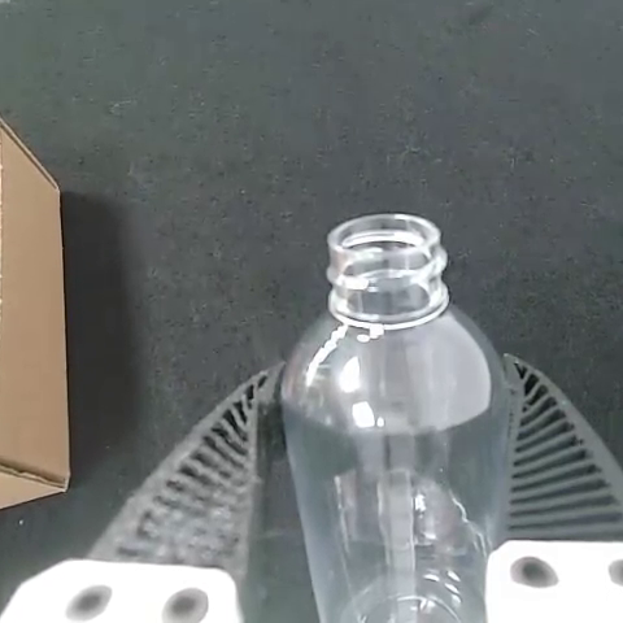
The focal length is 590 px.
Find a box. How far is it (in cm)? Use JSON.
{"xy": [18, 325], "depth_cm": 22.0}
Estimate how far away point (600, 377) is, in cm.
23.2
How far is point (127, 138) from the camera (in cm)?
31.4
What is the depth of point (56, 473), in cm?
22.2
